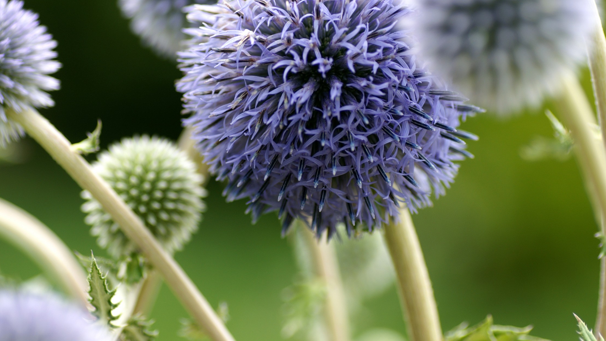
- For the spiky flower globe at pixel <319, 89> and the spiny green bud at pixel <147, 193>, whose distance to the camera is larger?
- the spiny green bud
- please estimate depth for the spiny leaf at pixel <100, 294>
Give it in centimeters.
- about 10.3 cm
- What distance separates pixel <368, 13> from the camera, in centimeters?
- about 10.4 cm
